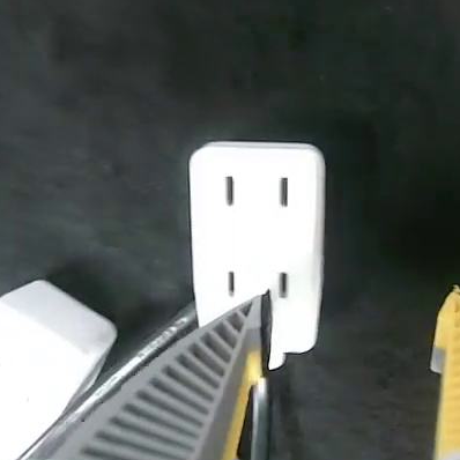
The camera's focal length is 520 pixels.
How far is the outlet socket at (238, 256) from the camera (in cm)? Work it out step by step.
Actual size ~ 3.3 cm
Opposite edges: (192, 256), (323, 256)
Apparent size = 323 - 192 = 131 px
Distance from the camera = focal length * actual size / apparent size = 520 * 3.3 / 131 = 13.1 cm
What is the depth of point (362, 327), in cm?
14.4
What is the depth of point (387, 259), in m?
0.139
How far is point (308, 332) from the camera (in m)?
0.133
